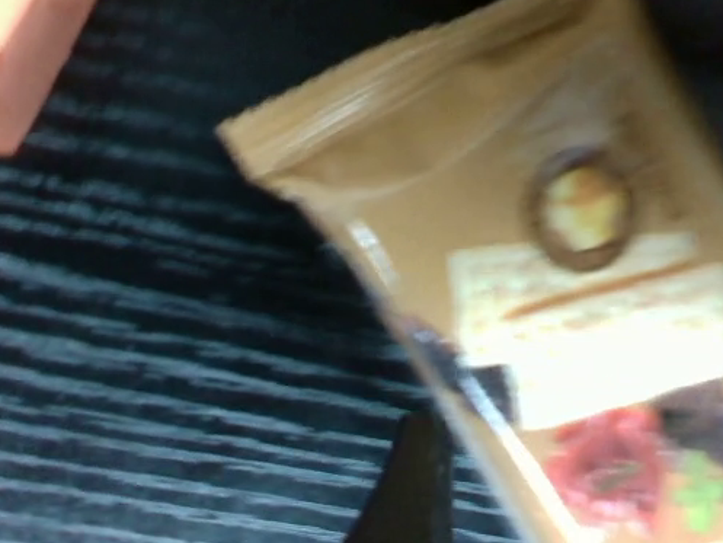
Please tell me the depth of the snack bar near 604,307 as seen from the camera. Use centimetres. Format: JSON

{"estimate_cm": 12.2}

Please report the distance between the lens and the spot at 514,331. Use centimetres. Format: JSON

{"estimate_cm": 12.0}

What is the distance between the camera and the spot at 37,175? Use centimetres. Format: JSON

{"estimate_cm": 12.2}

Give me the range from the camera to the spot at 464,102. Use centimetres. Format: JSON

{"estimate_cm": 11.7}

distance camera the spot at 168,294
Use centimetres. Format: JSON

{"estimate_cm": 12.7}

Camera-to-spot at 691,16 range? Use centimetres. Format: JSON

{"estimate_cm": 13.6}

